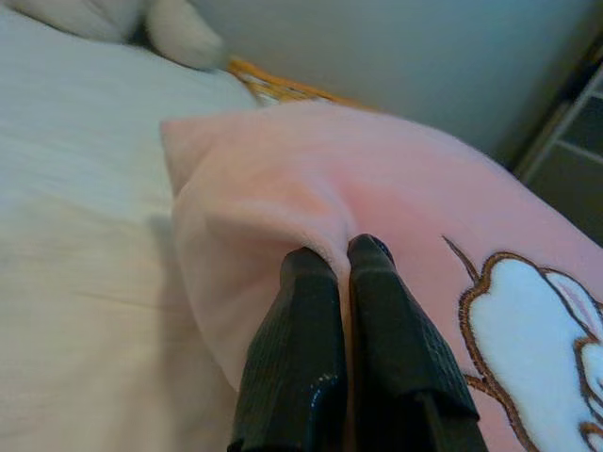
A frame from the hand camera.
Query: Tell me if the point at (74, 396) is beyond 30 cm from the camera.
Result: no
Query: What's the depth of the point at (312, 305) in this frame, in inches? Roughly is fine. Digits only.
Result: 3
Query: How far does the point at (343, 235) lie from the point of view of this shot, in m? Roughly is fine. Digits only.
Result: 0.10
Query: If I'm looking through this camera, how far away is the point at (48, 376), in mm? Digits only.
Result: 182
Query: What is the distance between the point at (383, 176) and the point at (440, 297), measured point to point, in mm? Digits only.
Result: 56
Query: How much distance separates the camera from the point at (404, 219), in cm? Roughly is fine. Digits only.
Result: 13
